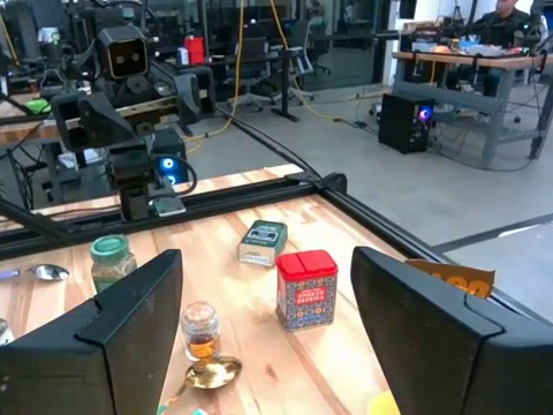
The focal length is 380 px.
1. What horizontal-and-vertical displacement aligns the gripper with the red box seen at (307, 269) (millimetres)? Leave out the unit. Positive means right and down.
[64, 159]
2. Moving forward 400 mm along where it's aimed, does the hand stay short of the red box seen at (307, 269)?
no
